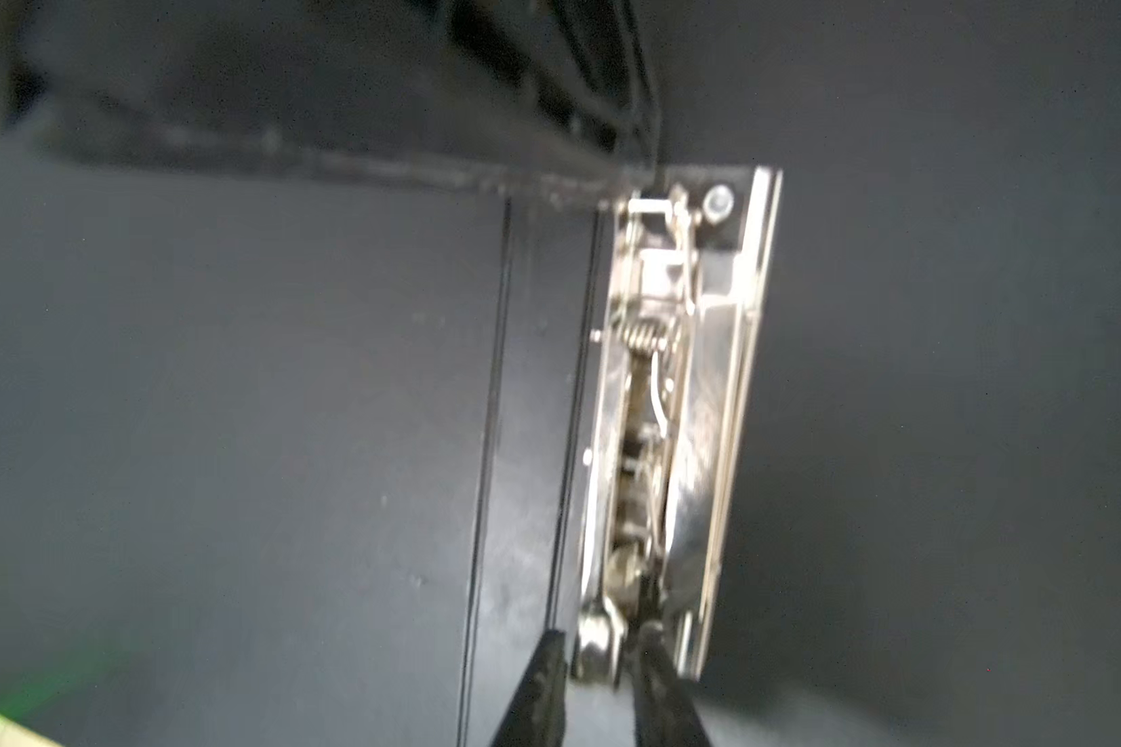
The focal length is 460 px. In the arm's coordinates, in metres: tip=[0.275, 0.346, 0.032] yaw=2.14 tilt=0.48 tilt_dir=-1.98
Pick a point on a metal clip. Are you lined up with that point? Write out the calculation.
Metal clip: at (690, 255)
Going straight down, the gripper lands at: (612, 628)
Gap right in the image ≈ 0.017 m
Gap up in the image ≈ 0.080 m
Image right, in the arm's axes = (cos(yaw), sin(yaw)) = (cos(2.14), sin(2.14)) = (-0.539, 0.842)
Image up, in the arm's axes = (-sin(yaw), cos(yaw)) = (-0.842, -0.539)
Move = gap right * image right + gap up * image up = 0.017 * (-0.539, 0.842) + 0.080 * (-0.842, -0.539) = (-0.077, -0.029) m
New position = tip + move = (0.275, 0.346) + (-0.077, -0.029) = (0.198, 0.317) m
Distance to move = sqrt((-0.077)^2 + (-0.029)^2) = 0.082 m
Lined up (within 0.02 m)? 0.082 >= 0.02, so no
